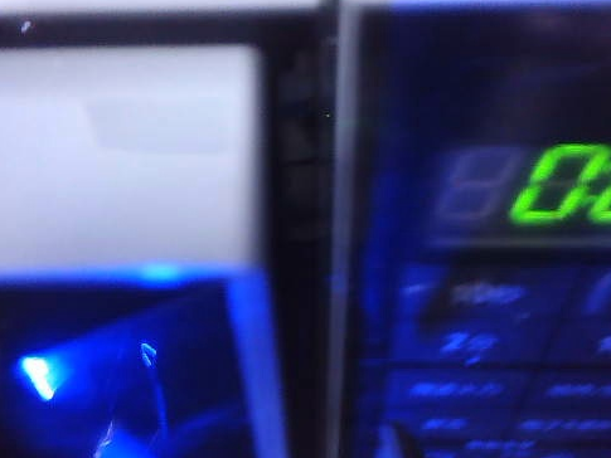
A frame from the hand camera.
> Estimate the distance from the camera to the green display @ (601,184). Roughly is fine.
roughly 8 cm
> Estimate the distance from the camera to the point at (369,368). Roughly is fine.
roughly 11 cm
> Estimate the distance from the camera to the point at (369,263). Roughly is fine.
roughly 9 cm
> Estimate the distance from the camera to the point at (37,44). Roughly is fine.
roughly 6 cm
> Estimate the distance from the camera to the point at (397,130). Roughly is fine.
roughly 7 cm
